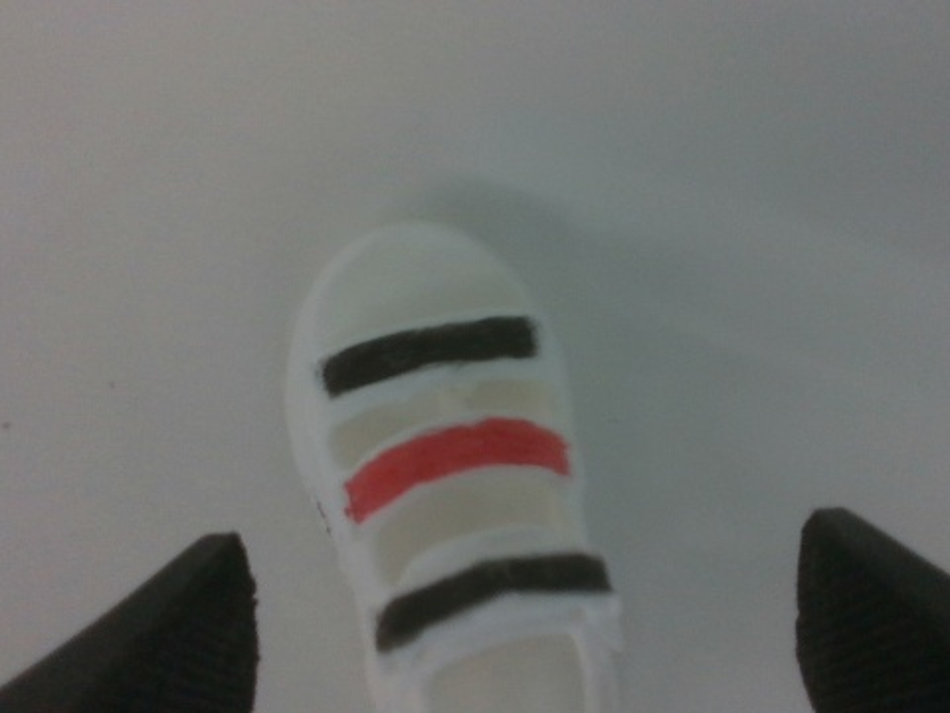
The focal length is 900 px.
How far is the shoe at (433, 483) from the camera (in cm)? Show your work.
Physical size: about 5.0 cm
Edges: (320, 510), (574, 451)
Size in the image = sqrt((574 - 320)^2 + (510 - 451)^2) = 261 px
Distance from the camera = focal length * physical size / size in the image = 900 * 5.0 / 261 = 17.2 cm
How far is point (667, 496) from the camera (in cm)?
21.4
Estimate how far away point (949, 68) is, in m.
0.238
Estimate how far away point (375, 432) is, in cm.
16.7
